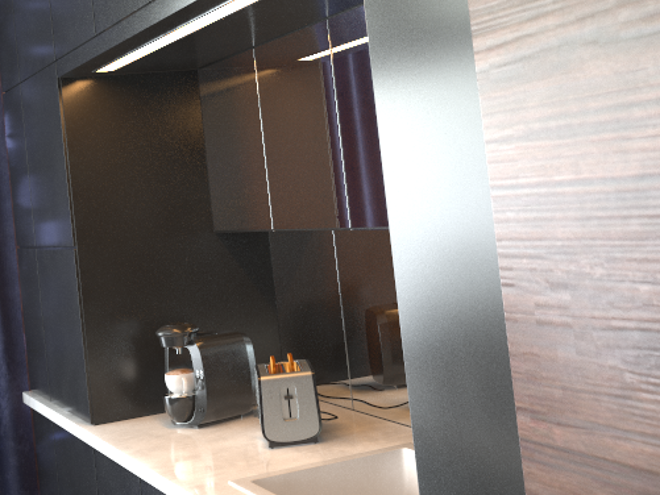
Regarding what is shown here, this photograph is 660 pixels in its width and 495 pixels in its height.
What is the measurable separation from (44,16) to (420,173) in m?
2.35

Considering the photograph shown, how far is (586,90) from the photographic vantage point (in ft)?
3.77

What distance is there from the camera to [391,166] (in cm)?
179

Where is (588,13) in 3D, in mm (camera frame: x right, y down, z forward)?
(250, -227, 1129)

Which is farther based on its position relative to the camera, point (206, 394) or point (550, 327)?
point (206, 394)

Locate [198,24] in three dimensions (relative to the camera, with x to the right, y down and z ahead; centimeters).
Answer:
(-32, -55, 280)

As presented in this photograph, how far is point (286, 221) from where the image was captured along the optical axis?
3341mm

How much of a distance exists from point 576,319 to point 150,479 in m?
2.04

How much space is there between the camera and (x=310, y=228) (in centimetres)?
320

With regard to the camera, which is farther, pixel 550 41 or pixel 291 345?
pixel 291 345

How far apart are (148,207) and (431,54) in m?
2.25

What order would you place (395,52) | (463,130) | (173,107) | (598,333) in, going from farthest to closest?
1. (173,107)
2. (395,52)
3. (463,130)
4. (598,333)

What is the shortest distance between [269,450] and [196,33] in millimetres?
1113

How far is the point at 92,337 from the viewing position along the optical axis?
3700 mm

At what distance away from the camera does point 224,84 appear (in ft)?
11.9

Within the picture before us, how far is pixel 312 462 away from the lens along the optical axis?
2961 mm

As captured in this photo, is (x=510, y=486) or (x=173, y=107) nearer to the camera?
(x=510, y=486)

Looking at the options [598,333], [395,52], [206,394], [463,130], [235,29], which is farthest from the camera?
[206,394]

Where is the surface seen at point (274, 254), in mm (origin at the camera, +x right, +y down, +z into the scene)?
(-188, 23, 3940)

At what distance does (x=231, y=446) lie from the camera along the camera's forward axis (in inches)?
127

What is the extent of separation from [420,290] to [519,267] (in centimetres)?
48

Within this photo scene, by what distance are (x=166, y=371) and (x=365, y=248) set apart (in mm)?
767

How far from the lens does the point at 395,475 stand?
2.99 metres
